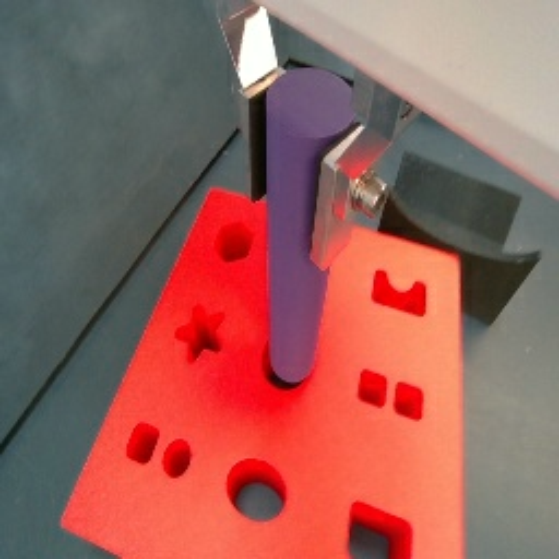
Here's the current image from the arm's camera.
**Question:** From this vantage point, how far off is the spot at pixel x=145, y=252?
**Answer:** about 0.357 m

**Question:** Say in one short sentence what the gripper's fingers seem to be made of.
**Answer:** They seem to be made mostly of shiny metal.

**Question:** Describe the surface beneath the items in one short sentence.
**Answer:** It is a smooth, dark blue-grey surface with a dark line running across it.

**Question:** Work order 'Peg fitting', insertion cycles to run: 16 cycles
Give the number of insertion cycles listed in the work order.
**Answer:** 16 cycles

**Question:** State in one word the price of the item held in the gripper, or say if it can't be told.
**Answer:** Unknown

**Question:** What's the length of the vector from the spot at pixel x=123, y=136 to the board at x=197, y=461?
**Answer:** about 0.256 m

